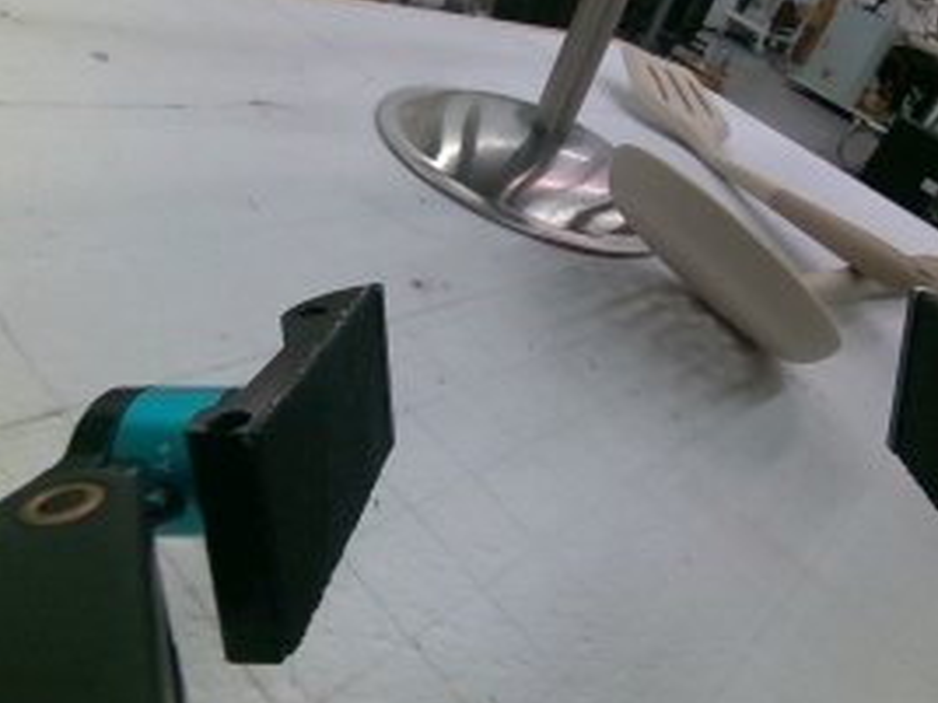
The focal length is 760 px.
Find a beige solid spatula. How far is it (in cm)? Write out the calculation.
Pixel: (726, 264)
Opposite edges: (610, 172), (837, 348)
Span in pixels = sqrt((837 - 610)^2 + (348 - 172)^2) = 287 px
Actual span ≈ 9.2 cm
Distance from the camera = focal length * actual span / span in pixels = 760 * 9.2 / 287 = 24.4 cm
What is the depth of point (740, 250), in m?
0.225
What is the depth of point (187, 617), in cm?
11.0
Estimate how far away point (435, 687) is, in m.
0.136
